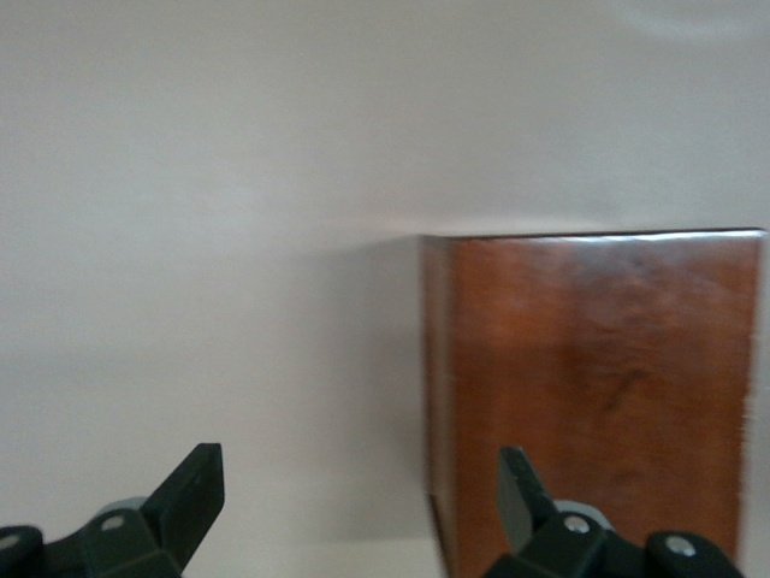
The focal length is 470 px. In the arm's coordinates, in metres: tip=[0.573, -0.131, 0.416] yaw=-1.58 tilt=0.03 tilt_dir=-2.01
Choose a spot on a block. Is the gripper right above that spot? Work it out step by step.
Block: pixel (594, 352)
Where the gripper would land: (370, 309)
Error right in the image ≈ 0.186 m
Error up in the image ≈ -0.010 m
Image right, in the arm's axes = (cos(yaw), sin(yaw)) = (cos(-1.58), sin(-1.58)) = (-0.009, -1.000)
Image up, in the arm's axes = (-sin(yaw), cos(yaw)) = (1.000, -0.009)
Move = error right × image right + error up × image up = 0.186 × (-0.009, -1.000) + (-0.010) × (1.000, -0.009) = (-0.012, -0.186) m
Goal = tip + move = (0.573, -0.131) + (-0.012, -0.186) = (0.561, -0.317) m
Distance to move = √((-0.012)² + (-0.186)²) = 0.186 m
Lined up (within 0.02 m)? 0.186 ≥ 0.02, so no
